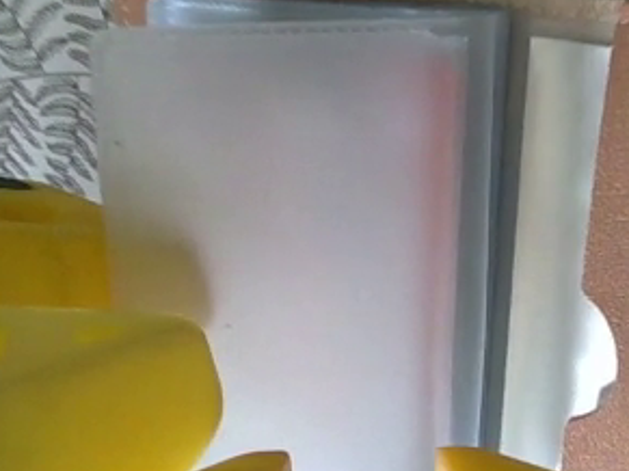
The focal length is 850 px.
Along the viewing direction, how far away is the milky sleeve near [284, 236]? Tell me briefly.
Roughly 0.128 meters.
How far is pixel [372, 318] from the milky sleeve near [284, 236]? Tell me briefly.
It's about 0.020 meters.
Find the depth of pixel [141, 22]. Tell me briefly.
The camera is 0.165 meters from pixel [141, 22].
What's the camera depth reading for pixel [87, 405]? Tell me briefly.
It's about 0.092 meters away.
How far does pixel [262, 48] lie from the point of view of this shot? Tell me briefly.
It's 0.115 meters away.
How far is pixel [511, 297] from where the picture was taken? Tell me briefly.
0.130 meters or so.
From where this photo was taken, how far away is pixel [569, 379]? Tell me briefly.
Roughly 0.127 meters from the viewpoint.
